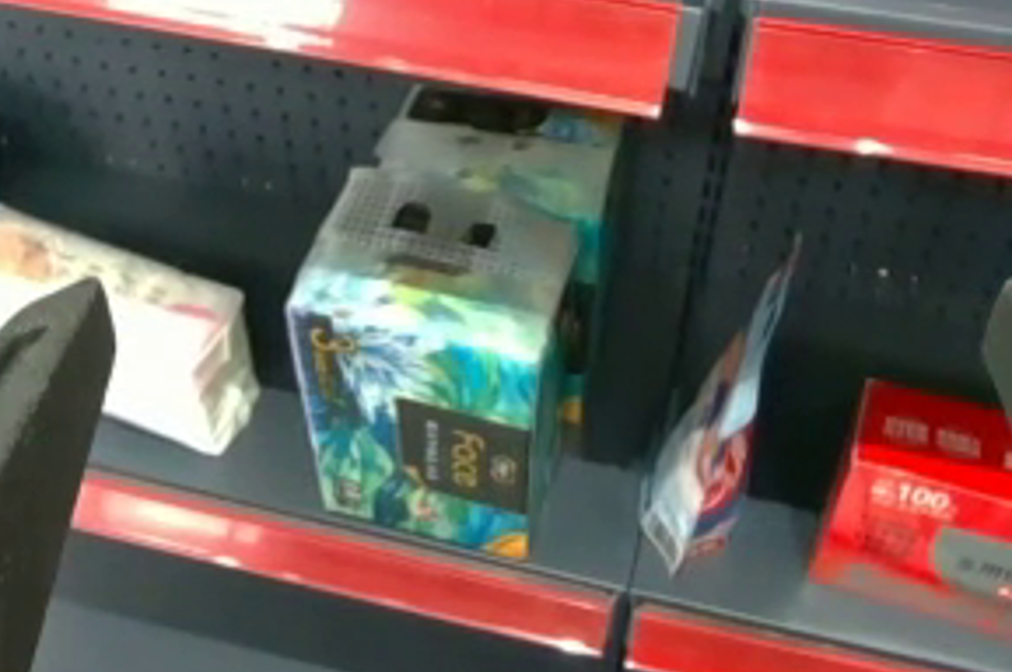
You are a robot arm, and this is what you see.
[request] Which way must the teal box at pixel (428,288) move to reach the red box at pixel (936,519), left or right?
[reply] right
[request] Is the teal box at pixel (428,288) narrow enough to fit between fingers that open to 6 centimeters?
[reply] No.
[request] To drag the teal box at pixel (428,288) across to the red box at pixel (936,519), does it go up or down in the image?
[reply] down
